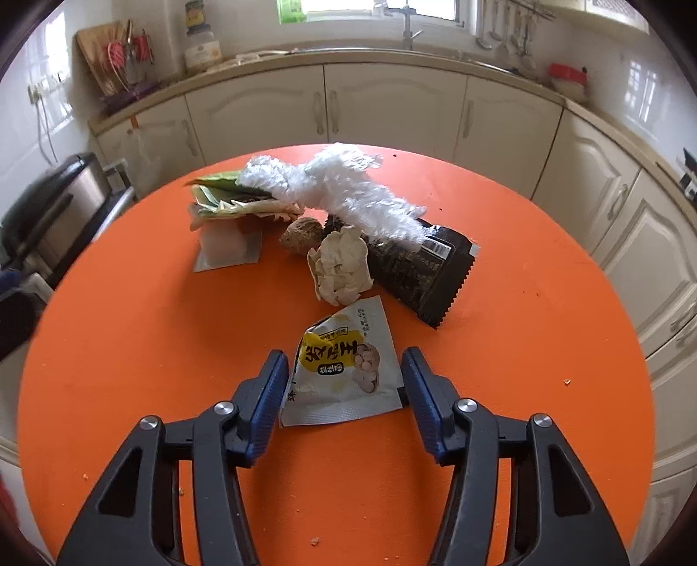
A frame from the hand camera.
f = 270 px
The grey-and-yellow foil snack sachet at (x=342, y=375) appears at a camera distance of 0.12 meters.
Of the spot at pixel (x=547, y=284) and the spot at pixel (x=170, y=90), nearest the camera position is the spot at pixel (x=547, y=284).
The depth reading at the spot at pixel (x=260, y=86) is 0.60 meters.
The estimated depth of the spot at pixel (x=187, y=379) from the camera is 0.13 meters.
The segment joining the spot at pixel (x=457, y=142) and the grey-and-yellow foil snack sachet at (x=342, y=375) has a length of 0.92 meters.
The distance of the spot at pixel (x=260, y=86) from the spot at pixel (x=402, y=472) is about 0.88 meters.
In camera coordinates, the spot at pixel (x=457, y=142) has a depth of 0.76 meters.
